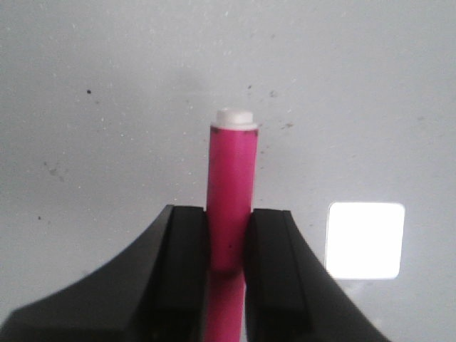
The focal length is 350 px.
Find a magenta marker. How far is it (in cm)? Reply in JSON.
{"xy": [235, 131], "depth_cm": 10.0}
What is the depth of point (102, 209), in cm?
15.1
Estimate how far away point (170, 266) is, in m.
0.09
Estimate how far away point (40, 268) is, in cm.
15.3
